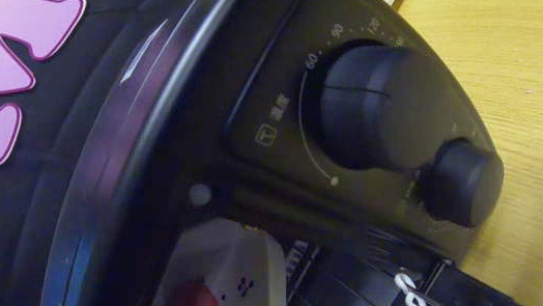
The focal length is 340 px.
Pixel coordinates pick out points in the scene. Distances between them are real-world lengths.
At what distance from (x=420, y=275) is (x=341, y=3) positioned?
136 mm

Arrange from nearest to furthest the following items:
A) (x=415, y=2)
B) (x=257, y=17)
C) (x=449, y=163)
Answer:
(x=257, y=17)
(x=449, y=163)
(x=415, y=2)

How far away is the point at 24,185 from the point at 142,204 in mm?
589

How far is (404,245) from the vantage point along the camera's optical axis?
12.0 cm

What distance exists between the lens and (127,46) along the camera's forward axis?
56.5 centimetres

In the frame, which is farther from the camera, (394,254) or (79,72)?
(79,72)

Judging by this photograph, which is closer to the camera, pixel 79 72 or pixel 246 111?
pixel 246 111

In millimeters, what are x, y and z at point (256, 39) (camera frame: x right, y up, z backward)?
(-3, 28, -70)

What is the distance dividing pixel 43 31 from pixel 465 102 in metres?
0.651

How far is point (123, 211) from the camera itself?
0.064 metres

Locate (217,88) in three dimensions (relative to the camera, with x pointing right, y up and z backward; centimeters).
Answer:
(-1.1, 1.5, -6.8)

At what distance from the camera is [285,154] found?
0.079 meters

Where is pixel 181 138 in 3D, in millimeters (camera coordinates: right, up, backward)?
(-18, 4, -67)

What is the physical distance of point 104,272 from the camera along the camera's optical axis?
2.49 inches

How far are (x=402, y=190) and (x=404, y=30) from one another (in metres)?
0.059

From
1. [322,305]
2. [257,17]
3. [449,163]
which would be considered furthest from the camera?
[322,305]

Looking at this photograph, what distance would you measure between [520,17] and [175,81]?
0.288 m

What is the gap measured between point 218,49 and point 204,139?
22 millimetres

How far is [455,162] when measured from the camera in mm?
111

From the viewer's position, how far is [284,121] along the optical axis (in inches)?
3.03

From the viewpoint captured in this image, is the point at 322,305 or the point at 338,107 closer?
the point at 338,107

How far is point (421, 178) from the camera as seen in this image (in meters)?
0.111

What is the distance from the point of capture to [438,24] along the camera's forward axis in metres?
0.271
